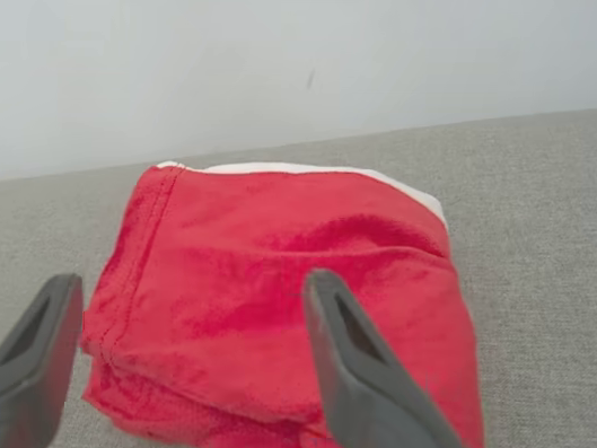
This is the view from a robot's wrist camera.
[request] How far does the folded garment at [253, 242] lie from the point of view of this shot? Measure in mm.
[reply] 243
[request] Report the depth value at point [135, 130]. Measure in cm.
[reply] 64.7
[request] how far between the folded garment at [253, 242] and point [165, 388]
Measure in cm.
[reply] 7.5
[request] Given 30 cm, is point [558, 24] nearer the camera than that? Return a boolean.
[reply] false
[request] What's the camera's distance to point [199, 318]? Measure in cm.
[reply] 22.0
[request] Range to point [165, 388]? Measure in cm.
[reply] 20.1
